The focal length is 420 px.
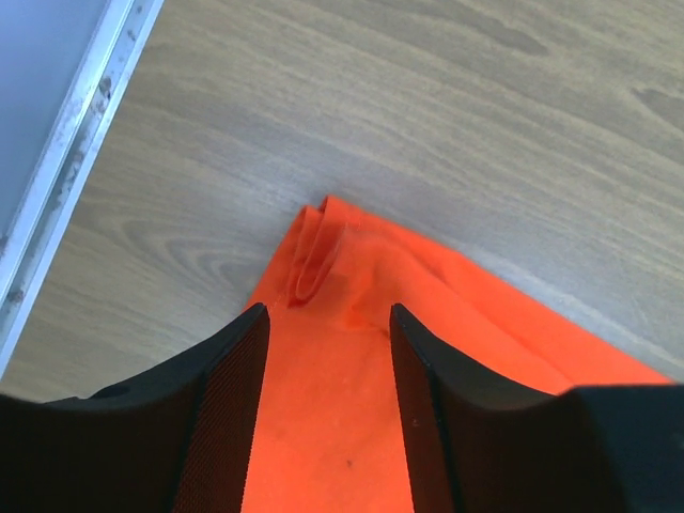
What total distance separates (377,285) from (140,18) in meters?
0.184

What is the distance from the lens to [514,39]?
20.5cm

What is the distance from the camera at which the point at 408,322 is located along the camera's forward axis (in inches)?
4.89

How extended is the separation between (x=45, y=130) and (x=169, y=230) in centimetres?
10.2

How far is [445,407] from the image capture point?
68 mm

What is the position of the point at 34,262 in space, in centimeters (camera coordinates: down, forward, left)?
(0.0, 21.7, 16.3)

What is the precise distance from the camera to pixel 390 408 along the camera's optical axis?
217 mm

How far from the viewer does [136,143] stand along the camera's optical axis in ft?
0.652

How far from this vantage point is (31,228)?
0.706 ft

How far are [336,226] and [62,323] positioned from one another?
0.143 m

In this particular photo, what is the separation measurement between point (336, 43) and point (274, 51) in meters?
0.030

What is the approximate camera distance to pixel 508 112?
8.21 inches

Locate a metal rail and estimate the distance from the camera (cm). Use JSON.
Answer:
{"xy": [64, 160], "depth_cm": 21.3}

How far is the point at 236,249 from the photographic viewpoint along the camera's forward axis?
206 mm

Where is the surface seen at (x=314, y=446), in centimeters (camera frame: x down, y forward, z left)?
(9.6, 21.7, 1.6)

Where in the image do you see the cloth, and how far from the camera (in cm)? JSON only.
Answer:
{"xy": [481, 321], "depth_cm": 20.9}
